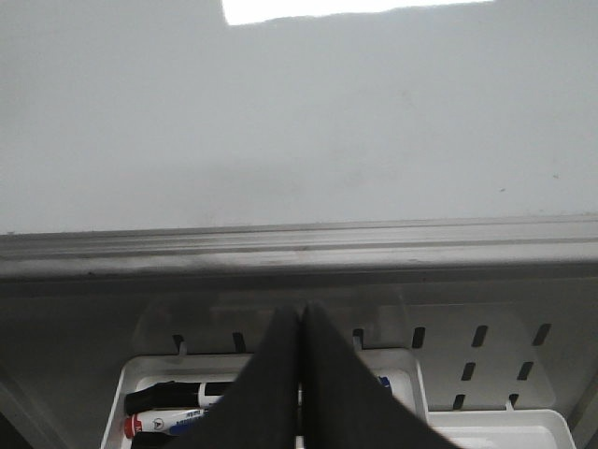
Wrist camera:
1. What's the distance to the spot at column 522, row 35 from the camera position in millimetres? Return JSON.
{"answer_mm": 196}
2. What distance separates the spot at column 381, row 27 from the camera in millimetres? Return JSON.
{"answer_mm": 200}
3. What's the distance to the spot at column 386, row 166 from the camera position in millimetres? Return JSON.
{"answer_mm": 197}
